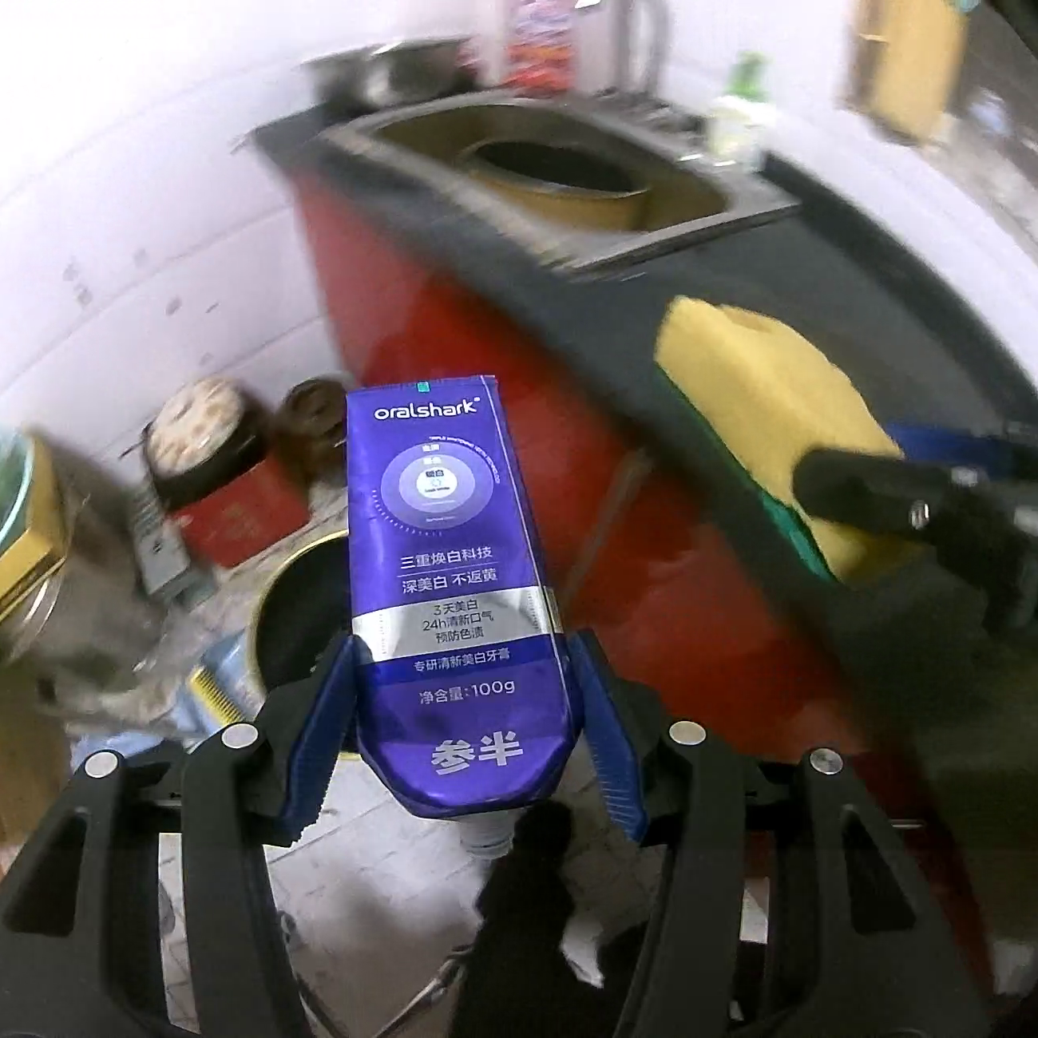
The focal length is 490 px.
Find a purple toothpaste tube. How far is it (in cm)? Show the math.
Location: (449, 576)
Edges: (352, 613), (548, 597)
Apparent span = √((548 - 352)² + (613 - 597)²) = 197 px
Actual span ≈ 5.1 cm
Distance = focal length × actual span / apparent span = 490 × 5.1 / 197 = 12.7 cm
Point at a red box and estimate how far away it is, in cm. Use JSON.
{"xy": [234, 512], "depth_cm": 91.4}
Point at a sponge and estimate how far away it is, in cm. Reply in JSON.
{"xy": [761, 424], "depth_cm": 11.5}
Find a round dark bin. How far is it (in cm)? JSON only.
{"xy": [290, 608], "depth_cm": 54.7}
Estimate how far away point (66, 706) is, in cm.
88.1
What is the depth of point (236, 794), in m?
0.06
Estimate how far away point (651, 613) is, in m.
0.47
